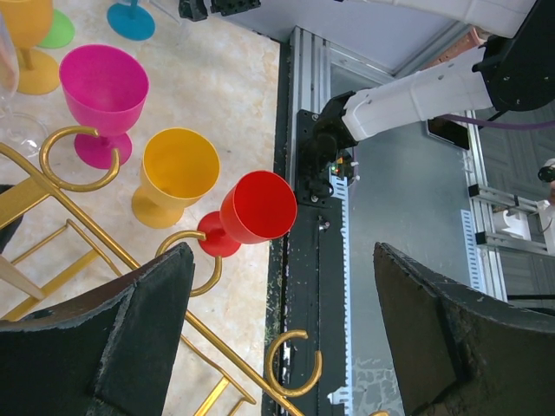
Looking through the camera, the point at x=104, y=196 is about 47.4 centimetres away.
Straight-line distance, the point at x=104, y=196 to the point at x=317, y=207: 35.3 centimetres.
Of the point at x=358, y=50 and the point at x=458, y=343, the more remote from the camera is the point at x=358, y=50.
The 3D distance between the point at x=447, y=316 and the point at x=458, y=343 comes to 0.7 centimetres.
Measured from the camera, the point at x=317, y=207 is 63.0 centimetres away.
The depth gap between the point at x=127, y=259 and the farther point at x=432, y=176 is 64.6 centimetres.
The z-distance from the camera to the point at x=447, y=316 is 8.1 centimetres.
